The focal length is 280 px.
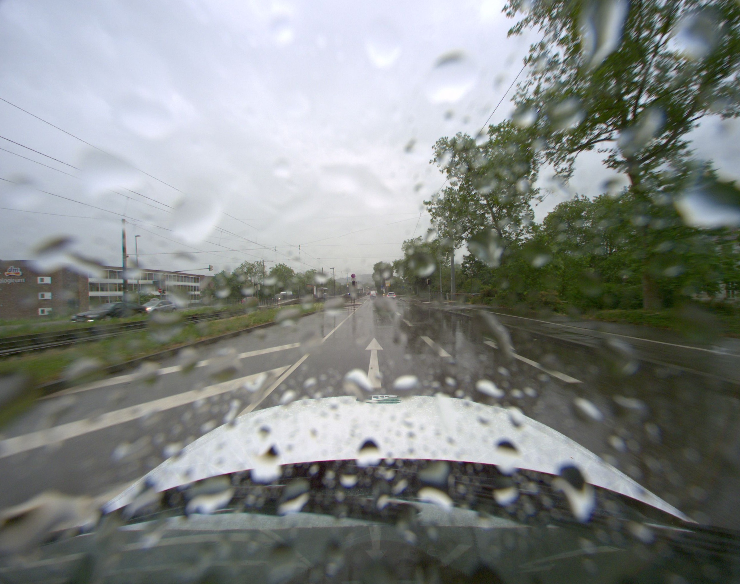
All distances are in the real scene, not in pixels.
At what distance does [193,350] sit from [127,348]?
4.56 ft

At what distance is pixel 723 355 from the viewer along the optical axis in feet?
17.6

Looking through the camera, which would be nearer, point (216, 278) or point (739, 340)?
point (739, 340)

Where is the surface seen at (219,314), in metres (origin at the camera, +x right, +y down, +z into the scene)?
(-13.64, 2.04, 24.22)

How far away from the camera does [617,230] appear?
445 inches

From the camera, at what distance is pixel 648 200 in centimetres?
914

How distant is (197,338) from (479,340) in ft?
28.6

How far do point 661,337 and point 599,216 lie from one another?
21.2 ft

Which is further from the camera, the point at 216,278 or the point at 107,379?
the point at 216,278

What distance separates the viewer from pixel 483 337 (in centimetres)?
922

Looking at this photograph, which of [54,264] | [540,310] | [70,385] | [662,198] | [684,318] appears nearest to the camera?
[70,385]

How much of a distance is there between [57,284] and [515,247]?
11345cm

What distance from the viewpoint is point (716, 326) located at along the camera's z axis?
7.54 meters

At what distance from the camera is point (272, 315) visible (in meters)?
15.8

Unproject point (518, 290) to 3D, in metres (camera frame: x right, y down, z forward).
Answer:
(9.51, 0.00, 18.40)

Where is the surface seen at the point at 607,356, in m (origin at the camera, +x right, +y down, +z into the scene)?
(5.31, 1.48, 6.32)

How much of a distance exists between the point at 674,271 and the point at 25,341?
23536 mm

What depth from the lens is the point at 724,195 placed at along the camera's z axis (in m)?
8.67

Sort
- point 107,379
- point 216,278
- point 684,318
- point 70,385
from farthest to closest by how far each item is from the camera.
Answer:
point 216,278
point 684,318
point 107,379
point 70,385

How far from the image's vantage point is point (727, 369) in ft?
15.2

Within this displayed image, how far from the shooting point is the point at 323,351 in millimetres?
7361

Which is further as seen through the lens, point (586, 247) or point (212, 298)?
point (212, 298)

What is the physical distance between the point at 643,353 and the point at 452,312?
42.5 feet
